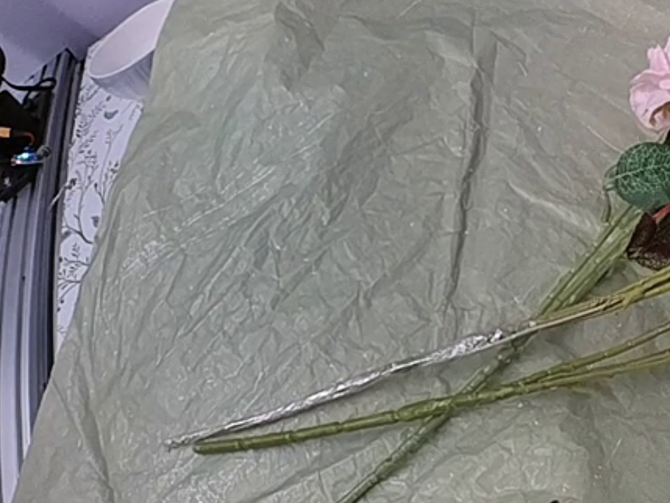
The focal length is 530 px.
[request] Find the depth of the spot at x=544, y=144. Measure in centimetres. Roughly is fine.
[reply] 29 cm
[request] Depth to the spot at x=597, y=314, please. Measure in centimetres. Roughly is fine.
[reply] 21 cm
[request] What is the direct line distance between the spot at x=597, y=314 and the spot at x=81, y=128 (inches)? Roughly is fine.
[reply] 21 in
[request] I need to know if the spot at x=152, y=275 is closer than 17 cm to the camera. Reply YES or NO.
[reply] NO
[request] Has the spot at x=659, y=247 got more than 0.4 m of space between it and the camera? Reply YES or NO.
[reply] NO
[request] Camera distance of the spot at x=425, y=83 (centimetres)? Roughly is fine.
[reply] 32 cm
